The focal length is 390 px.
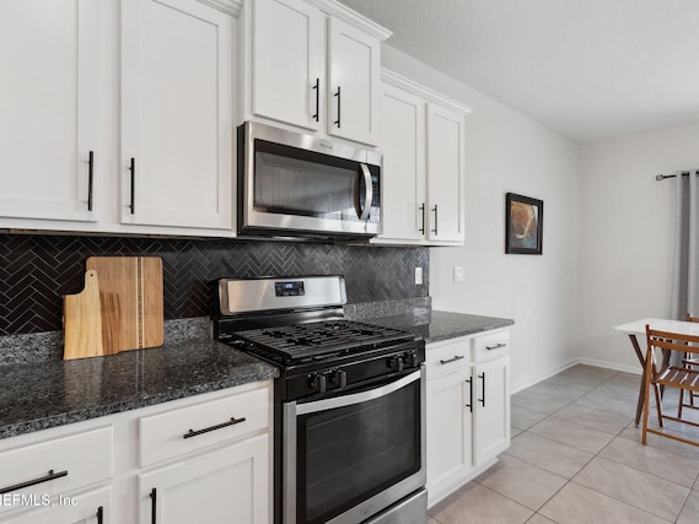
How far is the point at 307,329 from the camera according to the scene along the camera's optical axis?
1801 millimetres

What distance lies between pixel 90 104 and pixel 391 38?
6.50 feet

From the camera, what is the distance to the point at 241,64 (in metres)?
1.55

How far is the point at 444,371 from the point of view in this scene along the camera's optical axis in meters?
1.97

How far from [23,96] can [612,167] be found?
17.9 feet

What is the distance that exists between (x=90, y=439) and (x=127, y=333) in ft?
1.99

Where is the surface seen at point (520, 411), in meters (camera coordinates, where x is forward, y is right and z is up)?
(3.32, 1.44, -1.27)

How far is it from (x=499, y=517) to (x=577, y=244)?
3.93 m

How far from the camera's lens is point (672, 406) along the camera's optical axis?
3.51 m

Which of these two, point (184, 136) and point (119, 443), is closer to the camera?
point (119, 443)

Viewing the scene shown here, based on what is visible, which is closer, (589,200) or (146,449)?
(146,449)

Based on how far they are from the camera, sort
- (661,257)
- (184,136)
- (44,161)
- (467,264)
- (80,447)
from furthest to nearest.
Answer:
(661,257), (467,264), (184,136), (44,161), (80,447)

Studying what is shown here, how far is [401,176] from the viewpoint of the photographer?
2220 millimetres

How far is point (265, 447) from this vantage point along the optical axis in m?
1.29

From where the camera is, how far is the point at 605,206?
4.75 meters

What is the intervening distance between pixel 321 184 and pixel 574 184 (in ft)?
14.1

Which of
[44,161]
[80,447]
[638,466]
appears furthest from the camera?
[638,466]

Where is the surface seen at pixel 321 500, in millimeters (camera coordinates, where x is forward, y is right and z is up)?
(1394, -104, -862)

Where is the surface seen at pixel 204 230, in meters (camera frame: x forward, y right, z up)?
(1.48, -0.57, 0.12)

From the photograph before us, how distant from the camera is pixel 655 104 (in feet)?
12.1

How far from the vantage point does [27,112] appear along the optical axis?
44.1 inches

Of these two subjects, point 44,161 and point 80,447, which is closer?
point 80,447

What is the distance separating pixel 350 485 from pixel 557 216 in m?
4.09
